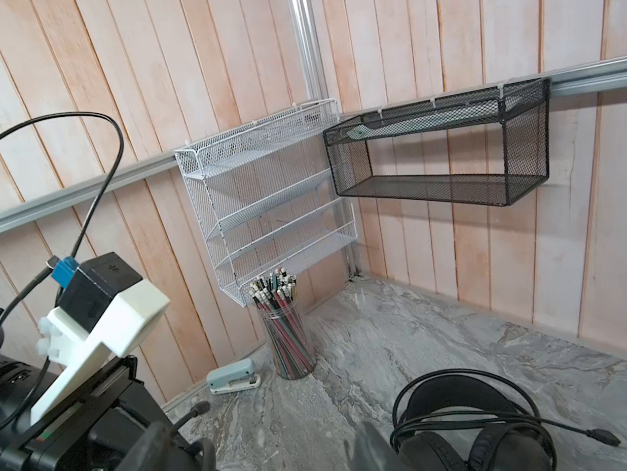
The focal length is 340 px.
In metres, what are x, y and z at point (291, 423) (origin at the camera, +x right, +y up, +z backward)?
(-0.040, -0.295, -0.564)

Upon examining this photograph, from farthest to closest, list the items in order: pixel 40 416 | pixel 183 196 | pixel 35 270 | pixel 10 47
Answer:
pixel 183 196, pixel 35 270, pixel 10 47, pixel 40 416

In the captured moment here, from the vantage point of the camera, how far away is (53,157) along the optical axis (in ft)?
1.758

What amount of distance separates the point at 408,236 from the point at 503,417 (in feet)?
1.486

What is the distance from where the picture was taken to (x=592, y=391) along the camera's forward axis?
53.2 cm

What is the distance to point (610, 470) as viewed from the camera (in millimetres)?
440

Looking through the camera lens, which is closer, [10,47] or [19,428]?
[19,428]

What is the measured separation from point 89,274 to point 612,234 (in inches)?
26.53

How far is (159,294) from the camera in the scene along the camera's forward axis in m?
0.184

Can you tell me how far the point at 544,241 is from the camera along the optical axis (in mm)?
637

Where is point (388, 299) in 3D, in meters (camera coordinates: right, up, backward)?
(0.164, -0.139, -0.820)

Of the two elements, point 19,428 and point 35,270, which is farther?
point 35,270

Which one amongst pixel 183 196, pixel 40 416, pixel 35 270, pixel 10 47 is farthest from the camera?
pixel 183 196

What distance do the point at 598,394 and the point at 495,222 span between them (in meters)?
0.280

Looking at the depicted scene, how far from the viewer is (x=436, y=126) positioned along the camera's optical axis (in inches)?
21.74

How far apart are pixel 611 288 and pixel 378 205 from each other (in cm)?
43.0

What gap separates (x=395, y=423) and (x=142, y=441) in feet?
1.584

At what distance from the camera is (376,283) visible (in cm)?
88.8

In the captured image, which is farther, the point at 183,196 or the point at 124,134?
the point at 183,196

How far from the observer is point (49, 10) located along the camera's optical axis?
0.508 meters

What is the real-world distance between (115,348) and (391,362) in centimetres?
56.4

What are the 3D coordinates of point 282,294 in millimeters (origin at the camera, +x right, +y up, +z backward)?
(-59, -97, -594)

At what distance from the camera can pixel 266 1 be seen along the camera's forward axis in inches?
29.61
